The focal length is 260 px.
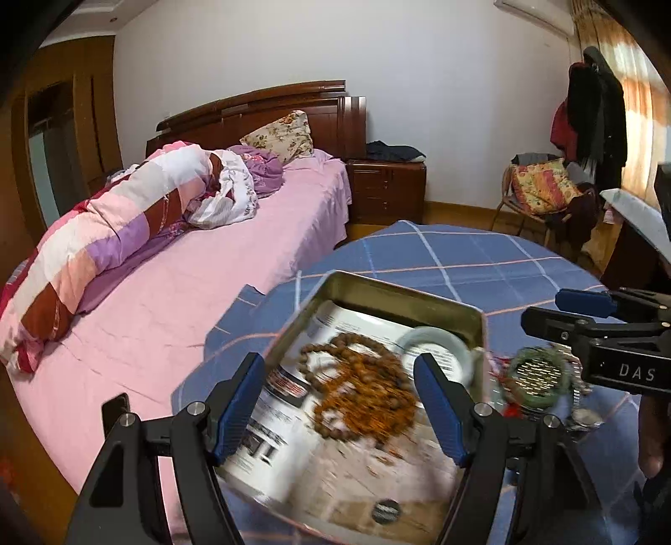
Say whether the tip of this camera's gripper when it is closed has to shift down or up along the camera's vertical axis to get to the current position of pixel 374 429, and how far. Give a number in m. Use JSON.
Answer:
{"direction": "down", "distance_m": 0.055}

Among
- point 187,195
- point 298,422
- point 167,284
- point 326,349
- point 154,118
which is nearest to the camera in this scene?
point 298,422

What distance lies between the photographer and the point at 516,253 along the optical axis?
35.0 centimetres

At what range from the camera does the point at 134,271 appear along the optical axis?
24.55 inches

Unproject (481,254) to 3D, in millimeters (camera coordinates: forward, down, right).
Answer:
(349, -54, 219)

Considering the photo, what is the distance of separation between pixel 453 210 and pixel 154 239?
2.143 m

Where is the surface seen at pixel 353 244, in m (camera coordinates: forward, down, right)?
(0.370, -0.065, 0.022)

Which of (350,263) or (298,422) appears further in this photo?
(350,263)

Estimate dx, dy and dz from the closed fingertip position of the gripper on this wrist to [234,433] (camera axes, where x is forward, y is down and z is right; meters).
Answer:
(-0.059, 0.013, -0.034)

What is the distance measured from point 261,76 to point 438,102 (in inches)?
55.57

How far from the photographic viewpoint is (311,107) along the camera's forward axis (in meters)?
1.491

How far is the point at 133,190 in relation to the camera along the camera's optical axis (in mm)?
586

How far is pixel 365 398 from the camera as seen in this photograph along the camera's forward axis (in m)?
0.162

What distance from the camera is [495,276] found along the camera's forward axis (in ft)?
1.010

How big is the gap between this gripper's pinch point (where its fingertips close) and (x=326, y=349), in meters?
0.070

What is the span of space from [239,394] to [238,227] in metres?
0.840

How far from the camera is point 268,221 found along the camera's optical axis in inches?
33.28

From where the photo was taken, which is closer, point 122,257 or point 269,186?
point 122,257

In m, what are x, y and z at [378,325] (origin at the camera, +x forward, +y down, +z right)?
(0.247, 0.035, 0.040)

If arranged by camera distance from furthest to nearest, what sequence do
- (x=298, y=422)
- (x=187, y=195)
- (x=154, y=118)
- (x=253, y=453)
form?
(x=154, y=118) > (x=187, y=195) > (x=298, y=422) > (x=253, y=453)

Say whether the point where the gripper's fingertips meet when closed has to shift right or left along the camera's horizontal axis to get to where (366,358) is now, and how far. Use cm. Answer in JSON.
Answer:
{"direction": "right", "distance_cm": 2.2}

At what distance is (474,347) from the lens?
0.202 metres

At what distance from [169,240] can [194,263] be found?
0.245 metres

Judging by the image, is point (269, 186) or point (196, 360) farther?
point (269, 186)

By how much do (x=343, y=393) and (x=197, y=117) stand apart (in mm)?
2416

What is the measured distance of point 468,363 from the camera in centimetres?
19.5

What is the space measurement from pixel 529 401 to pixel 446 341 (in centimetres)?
10.0
